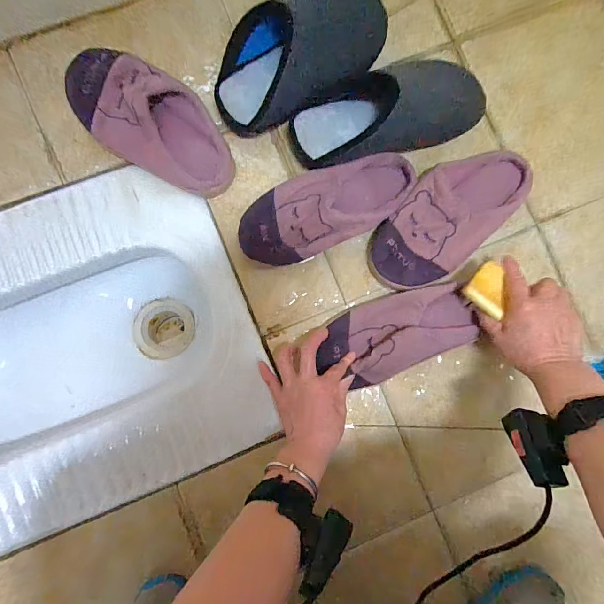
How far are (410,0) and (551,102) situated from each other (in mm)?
253

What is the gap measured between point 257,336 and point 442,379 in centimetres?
26.1

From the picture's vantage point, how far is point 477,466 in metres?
0.50

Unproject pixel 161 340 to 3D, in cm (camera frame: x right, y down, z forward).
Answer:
(-25.0, 6.8, 65.2)

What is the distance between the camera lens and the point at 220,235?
50.8 cm

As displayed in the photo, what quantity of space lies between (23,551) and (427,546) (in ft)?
1.70

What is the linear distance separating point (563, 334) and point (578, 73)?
1.342ft

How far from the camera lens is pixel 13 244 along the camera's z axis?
499mm

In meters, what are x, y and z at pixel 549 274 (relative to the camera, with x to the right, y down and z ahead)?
(0.349, -0.039, 0.518)

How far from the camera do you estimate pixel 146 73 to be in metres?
0.47

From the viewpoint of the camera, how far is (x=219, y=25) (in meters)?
0.52

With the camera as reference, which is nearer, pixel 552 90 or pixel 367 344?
pixel 367 344

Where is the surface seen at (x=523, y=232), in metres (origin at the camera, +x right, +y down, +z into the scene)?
(0.317, -0.100, 0.526)

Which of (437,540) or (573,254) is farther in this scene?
(573,254)

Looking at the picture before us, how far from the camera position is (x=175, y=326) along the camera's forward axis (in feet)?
2.22

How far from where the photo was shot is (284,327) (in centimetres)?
50.5

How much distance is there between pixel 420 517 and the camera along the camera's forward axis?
1.586 ft

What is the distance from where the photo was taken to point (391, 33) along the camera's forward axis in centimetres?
53.1

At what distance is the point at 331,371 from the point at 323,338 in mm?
43
